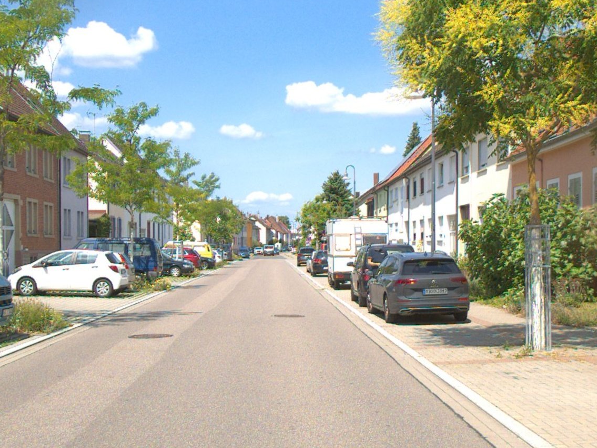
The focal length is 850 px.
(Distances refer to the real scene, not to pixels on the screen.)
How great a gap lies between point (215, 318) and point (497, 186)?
18460 mm

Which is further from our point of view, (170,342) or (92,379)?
(170,342)

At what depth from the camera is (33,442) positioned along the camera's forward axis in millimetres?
6585

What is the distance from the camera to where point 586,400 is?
880cm

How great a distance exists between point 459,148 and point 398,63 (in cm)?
162

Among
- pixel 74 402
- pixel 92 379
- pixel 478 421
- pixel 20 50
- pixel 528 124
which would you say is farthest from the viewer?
pixel 20 50

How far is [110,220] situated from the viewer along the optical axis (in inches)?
2456

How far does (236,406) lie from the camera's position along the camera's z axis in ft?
27.7

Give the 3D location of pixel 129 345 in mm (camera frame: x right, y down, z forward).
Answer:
(-2836, 1940, 14116)

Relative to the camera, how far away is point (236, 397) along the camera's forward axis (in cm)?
902

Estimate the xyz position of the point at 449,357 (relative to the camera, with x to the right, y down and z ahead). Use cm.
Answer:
(224, 189, 1265)

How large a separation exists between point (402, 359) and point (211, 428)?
591cm

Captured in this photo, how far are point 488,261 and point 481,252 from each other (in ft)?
1.53

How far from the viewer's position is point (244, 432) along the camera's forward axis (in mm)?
7240

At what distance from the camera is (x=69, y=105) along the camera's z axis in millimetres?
17395

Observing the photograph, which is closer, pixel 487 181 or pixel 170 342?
pixel 170 342

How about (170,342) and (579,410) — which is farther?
(170,342)

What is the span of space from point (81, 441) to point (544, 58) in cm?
984

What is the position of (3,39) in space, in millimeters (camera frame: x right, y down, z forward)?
(-5154, -3067, 14777)

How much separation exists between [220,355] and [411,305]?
589cm

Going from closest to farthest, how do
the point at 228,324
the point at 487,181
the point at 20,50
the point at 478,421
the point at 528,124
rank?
the point at 478,421, the point at 528,124, the point at 20,50, the point at 228,324, the point at 487,181

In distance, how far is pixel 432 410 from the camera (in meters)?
8.42

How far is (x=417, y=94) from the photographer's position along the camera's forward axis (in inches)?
469
